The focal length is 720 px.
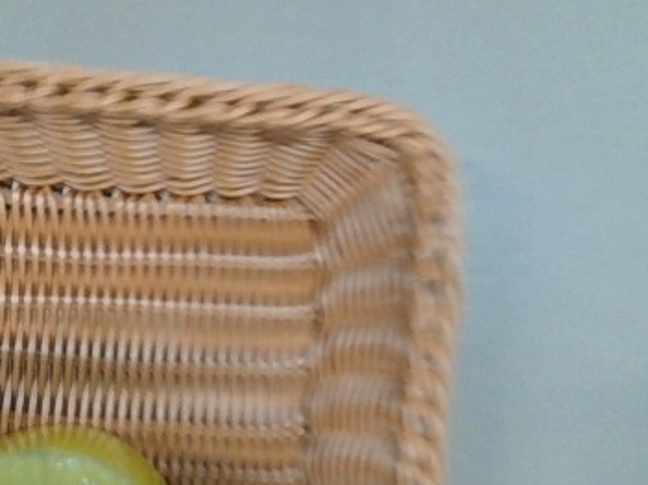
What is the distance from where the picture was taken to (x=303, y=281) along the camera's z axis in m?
0.301

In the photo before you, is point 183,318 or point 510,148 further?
point 510,148

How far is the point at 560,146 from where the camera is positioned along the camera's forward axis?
1.099 ft

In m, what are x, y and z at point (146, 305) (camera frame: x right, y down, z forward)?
(-0.073, 0.026, 0.289)

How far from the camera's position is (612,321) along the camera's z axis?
334mm

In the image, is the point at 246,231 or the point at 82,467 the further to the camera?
the point at 246,231

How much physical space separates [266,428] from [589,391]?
14.6cm

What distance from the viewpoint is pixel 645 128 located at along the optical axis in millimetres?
344

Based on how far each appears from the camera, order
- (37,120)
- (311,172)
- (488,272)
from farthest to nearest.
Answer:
1. (488,272)
2. (311,172)
3. (37,120)

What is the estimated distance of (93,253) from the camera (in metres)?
0.286

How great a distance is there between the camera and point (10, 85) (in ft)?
0.761

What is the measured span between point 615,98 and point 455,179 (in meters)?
0.129

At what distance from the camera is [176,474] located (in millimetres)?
287

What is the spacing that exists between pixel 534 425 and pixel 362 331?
10.1 cm

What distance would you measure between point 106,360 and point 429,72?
0.617 feet

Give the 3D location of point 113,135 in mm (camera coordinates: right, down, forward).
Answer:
(-77, -39, 256)

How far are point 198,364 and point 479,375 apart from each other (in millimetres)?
123

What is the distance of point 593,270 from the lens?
13.14 inches

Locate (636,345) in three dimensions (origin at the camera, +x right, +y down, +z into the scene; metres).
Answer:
(0.139, 0.047, 0.335)

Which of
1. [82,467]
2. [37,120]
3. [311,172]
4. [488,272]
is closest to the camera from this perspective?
[82,467]

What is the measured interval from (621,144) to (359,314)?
0.154 m

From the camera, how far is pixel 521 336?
325 millimetres
